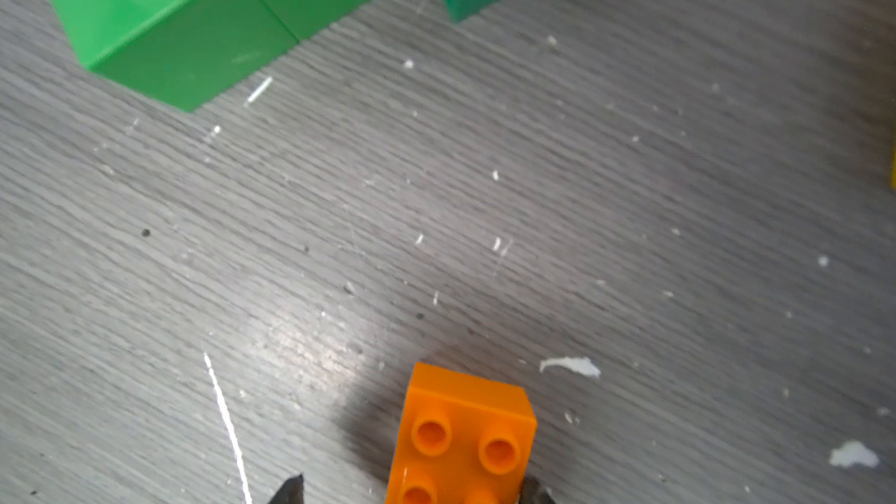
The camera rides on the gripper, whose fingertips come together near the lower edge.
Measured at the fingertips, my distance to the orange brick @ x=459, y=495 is 1.8 cm.
